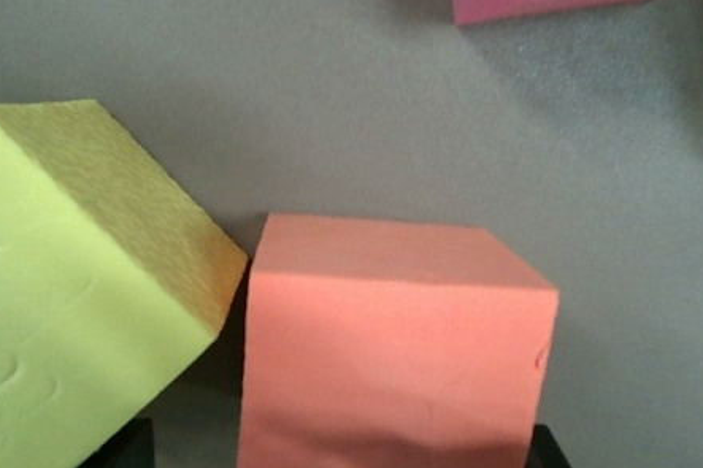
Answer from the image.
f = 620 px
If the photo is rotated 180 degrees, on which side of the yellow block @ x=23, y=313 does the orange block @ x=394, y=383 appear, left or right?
left
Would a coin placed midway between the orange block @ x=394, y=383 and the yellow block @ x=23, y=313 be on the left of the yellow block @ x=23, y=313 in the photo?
no
